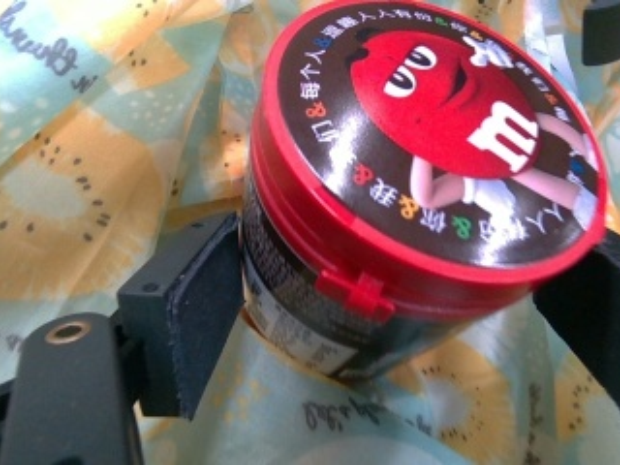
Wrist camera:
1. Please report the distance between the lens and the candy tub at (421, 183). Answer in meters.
0.060
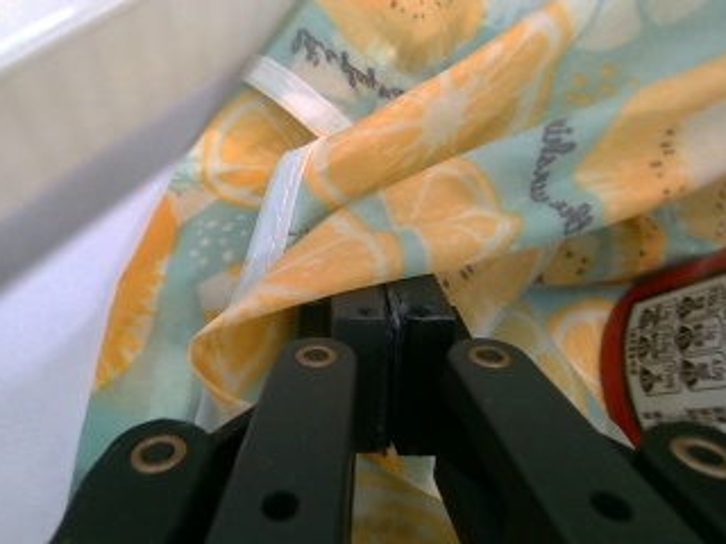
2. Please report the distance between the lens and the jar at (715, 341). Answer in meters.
0.101
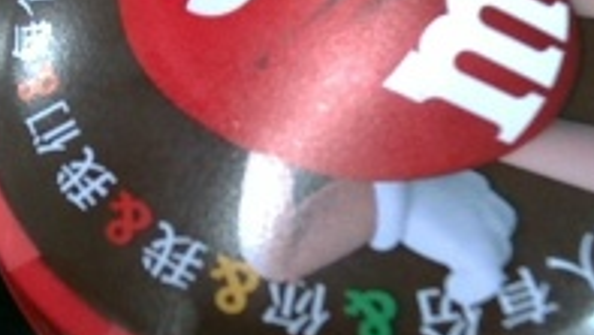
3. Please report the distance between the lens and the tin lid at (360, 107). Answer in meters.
0.071
